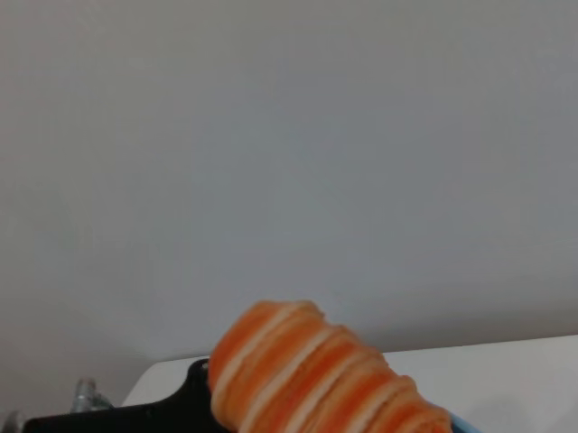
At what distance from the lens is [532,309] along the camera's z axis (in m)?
0.463

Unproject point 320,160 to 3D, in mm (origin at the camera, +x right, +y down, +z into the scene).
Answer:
(19, -43, 409)

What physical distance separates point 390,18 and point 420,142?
93mm

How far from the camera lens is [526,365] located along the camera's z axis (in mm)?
426

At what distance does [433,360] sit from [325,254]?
5.21 inches

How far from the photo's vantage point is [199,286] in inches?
22.92

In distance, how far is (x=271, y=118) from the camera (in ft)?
1.282

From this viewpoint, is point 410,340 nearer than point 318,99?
No

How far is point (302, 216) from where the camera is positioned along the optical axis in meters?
0.461

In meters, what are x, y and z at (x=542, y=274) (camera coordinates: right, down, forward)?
(0.194, 0.045, 0.432)

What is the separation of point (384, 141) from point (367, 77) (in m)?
0.053

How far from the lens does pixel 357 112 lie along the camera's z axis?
1.205 feet

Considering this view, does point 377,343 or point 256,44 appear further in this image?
point 377,343

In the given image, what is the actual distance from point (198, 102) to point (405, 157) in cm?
15.3

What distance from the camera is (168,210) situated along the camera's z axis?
0.506 meters

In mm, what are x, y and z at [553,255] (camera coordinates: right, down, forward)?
(194, 29, 415)

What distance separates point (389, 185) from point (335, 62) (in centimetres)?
11.0

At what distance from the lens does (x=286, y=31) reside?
13.14 inches

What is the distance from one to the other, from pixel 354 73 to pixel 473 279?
8.45 inches

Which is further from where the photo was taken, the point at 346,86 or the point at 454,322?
the point at 454,322

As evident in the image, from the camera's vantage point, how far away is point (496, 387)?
0.429m
